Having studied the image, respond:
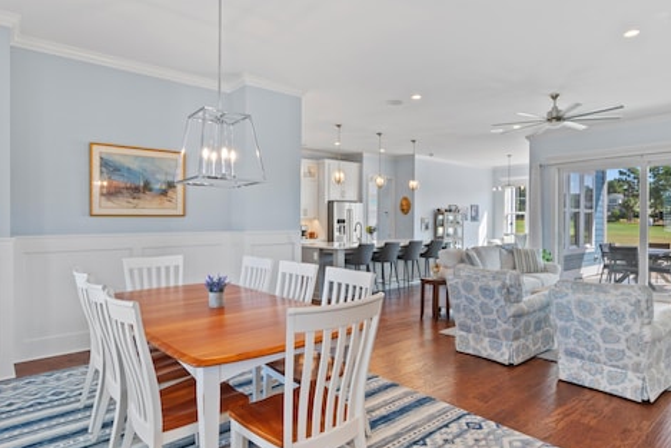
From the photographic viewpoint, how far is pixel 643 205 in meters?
6.28

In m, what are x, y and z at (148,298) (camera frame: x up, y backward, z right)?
(-0.51, -2.92, -1.25)

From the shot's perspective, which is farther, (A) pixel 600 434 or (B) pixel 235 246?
(B) pixel 235 246

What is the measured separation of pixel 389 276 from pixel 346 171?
296 centimetres

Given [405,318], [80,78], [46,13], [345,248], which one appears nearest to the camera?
[46,13]

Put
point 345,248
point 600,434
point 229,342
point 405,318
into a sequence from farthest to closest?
point 345,248
point 405,318
point 600,434
point 229,342

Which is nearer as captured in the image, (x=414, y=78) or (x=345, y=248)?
(x=414, y=78)

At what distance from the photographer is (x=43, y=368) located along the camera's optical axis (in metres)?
3.69

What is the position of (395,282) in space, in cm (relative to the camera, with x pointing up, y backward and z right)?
(-110, -773, 114)

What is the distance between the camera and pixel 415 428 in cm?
252

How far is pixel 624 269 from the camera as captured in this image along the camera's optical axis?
646cm

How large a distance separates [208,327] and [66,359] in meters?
2.59

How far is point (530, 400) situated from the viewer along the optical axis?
9.43ft

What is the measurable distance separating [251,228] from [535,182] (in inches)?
212

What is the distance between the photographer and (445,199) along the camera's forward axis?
10.7 m

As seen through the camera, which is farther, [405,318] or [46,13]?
[405,318]

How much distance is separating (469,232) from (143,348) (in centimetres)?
1080

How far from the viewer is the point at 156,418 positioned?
1.71 metres

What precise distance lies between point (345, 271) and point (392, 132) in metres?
5.27

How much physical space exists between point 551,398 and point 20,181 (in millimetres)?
4710

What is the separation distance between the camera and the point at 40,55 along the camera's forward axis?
13.1ft

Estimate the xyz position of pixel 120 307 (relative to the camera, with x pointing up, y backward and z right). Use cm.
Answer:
(-31, -164, -80)

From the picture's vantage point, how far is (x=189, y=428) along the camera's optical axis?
5.99ft
